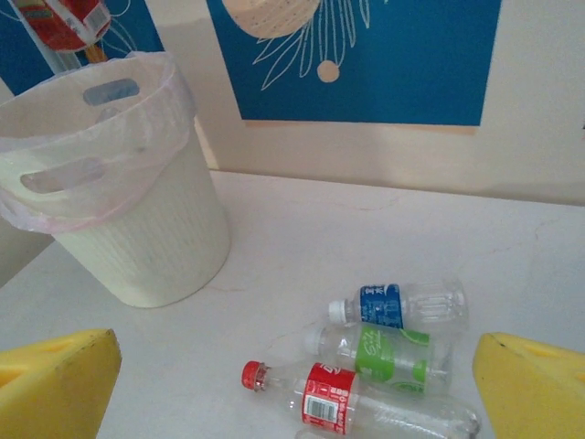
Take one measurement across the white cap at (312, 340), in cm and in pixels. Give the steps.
Physical size ≈ 3.0 cm
Edge pixels: (310, 353), (316, 327)
Apparent size = sqrt((316 - 310)^2 + (353 - 327)^2) = 27 px
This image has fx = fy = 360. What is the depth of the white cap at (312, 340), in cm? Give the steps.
Distance = focal length * physical size / apparent size = 360 * 3.0 / 27 = 40.0 cm
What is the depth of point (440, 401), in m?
0.352
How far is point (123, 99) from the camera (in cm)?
57.2
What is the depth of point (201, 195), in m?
0.512
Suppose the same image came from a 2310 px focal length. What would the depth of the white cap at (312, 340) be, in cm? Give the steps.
Distance = focal length * physical size / apparent size = 2310 * 3.0 / 27 = 256.7 cm
